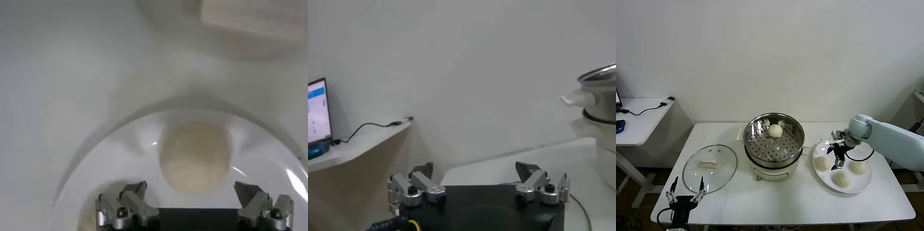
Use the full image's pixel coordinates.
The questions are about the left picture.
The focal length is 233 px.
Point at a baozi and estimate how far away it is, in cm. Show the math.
Pixel: (196, 155)
Opposite edges: (158, 157), (231, 157)
Apparent span = 231 - 158 = 73 px
Physical span ~ 8.1 cm
Depth = focal length * physical span / apparent span = 233 * 8.1 / 73 = 25.9 cm
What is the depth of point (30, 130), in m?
0.280
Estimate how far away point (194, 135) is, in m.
0.255
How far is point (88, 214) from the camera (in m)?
0.255
